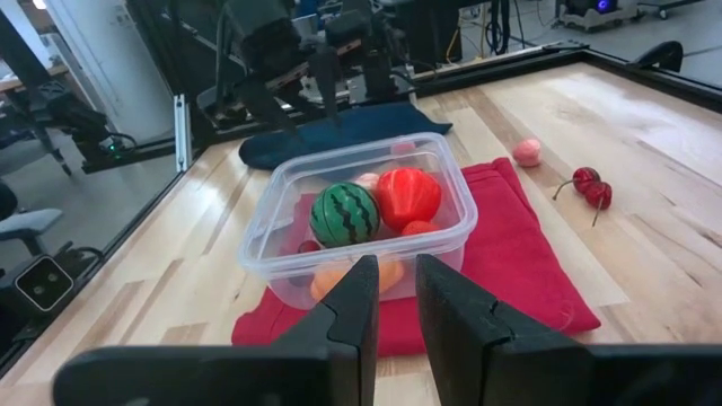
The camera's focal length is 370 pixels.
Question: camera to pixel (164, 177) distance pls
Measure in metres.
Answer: around 0.633 meters

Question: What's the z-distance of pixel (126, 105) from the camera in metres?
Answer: around 3.395 meters

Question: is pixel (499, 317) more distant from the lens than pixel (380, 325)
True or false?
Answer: false

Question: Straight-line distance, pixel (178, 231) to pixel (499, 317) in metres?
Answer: around 0.466 meters

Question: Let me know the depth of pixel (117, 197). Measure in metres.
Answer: around 0.600 meters

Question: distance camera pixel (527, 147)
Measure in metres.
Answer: around 0.395 meters

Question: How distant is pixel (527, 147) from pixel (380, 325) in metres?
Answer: around 0.263 meters

